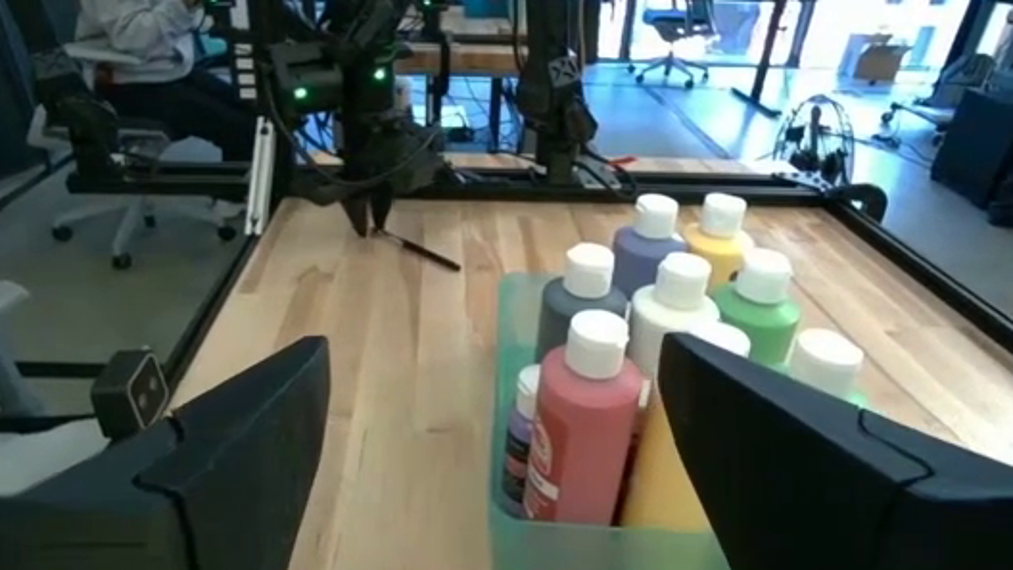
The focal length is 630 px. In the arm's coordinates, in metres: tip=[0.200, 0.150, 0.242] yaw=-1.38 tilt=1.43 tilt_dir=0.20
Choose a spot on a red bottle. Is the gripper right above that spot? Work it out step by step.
Red bottle: at (593, 380)
Spot straight below the gripper: below the image
Offset right in the image ≈ 0.051 m
Offset up in the image ≈ 0.143 m
Image right, in the arm's axes = (cos(yaw), sin(yaw)) = (cos(-1.38), sin(-1.38)) = (0.190, -0.982)
Image up, in the arm's axes = (-sin(yaw), cos(yaw)) = (0.982, 0.190)
Move = offset right * image right + offset up * image up = 0.051 * (0.190, -0.982) + 0.143 * (0.982, 0.190) = (0.150, -0.023) m
New position = tip + move = (0.200, 0.150) + (0.150, -0.023) = (0.350, 0.127) m
Distance to move = sqrt(0.150^2 + (-0.023)^2) = 0.152 m
Lined up (within 0.02 m)? 0.152 >= 0.02, so no
